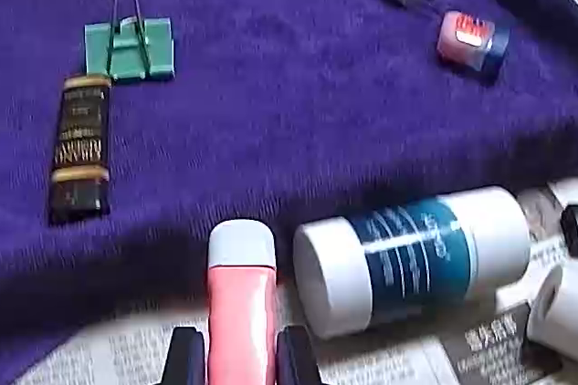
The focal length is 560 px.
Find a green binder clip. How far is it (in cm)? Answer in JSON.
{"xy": [116, 53], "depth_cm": 24.9}
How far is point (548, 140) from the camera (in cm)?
19.9
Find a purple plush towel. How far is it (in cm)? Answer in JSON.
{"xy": [309, 98], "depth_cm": 24.6}
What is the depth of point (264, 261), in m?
0.130
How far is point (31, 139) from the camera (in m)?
0.226
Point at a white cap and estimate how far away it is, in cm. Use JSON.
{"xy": [237, 243], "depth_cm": 13.2}
